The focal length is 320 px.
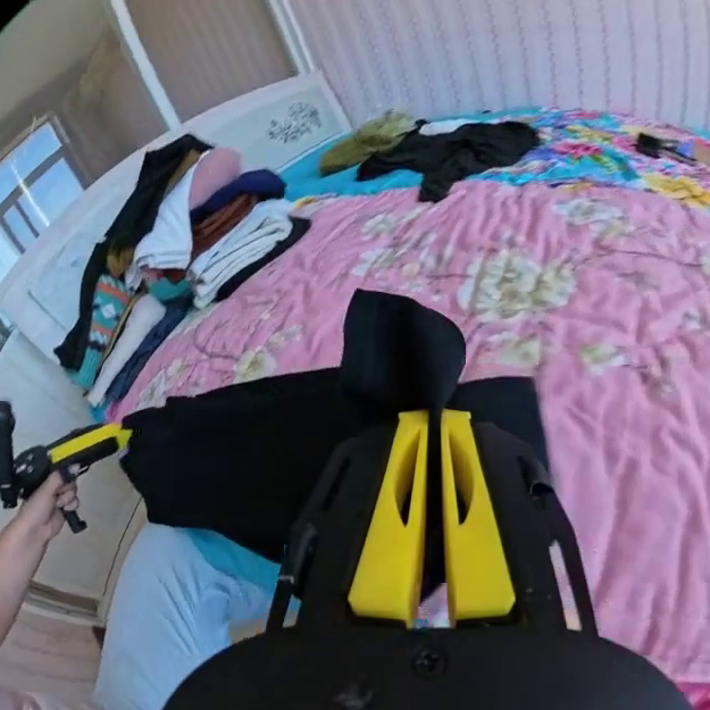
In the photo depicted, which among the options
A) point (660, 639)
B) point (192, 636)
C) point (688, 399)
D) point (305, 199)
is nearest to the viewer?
point (660, 639)

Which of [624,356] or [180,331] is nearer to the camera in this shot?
[624,356]

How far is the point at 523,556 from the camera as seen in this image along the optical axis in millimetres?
53

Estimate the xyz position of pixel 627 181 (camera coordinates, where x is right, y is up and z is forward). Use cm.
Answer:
(62.8, 47.8, 54.1)

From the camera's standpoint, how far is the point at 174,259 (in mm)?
685

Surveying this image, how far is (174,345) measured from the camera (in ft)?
2.526

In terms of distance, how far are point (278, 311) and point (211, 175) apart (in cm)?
43.1

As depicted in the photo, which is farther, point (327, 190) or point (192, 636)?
point (327, 190)

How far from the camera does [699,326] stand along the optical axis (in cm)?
25.4

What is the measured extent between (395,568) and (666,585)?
289mm

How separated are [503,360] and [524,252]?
25.7 centimetres

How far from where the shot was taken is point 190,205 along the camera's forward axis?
0.702 m

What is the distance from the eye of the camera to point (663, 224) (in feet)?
1.364

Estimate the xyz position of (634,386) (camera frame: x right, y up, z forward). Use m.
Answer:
(0.292, -0.022, 0.249)

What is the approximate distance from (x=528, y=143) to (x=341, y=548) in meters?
1.203

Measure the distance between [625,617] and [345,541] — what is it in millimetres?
276

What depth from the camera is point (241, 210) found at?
0.776 metres

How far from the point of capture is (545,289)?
1.309ft

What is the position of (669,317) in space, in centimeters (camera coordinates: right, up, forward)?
(40.3, 7.2, 28.3)

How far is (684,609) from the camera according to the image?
4.11 inches

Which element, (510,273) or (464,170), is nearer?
(510,273)

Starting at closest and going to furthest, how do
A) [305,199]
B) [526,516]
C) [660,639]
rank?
[526,516] → [660,639] → [305,199]

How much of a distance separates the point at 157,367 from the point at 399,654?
0.870m
